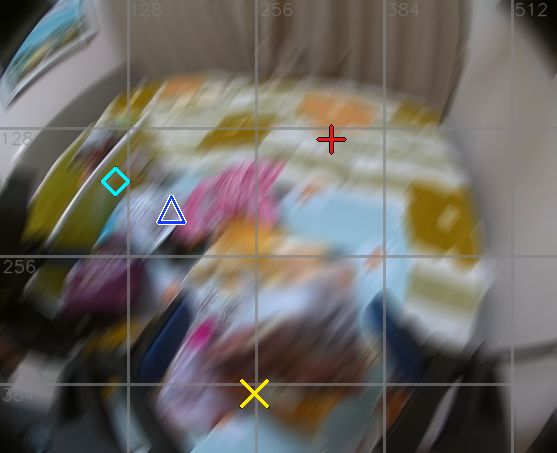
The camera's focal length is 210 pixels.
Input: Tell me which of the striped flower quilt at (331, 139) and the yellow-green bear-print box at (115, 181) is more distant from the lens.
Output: The striped flower quilt
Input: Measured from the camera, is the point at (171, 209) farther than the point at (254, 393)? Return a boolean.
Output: True
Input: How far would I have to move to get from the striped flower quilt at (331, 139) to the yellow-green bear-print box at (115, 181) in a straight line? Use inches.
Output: 24.1 inches
